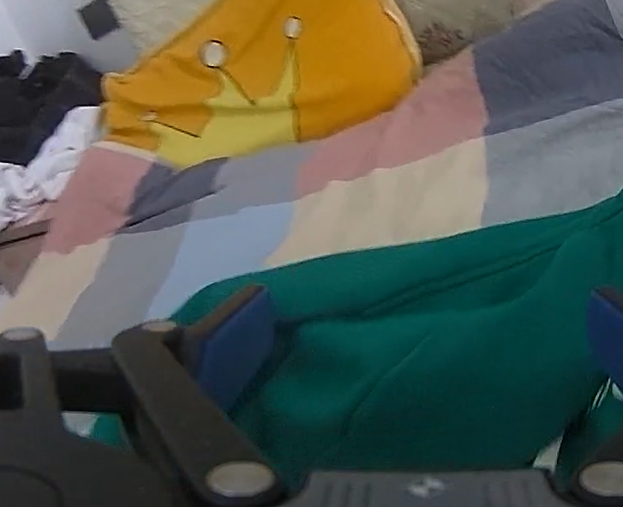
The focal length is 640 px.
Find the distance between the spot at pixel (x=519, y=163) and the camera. 23.6in.
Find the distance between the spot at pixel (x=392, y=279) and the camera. 16.1in.
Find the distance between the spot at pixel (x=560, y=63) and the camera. 24.2in.
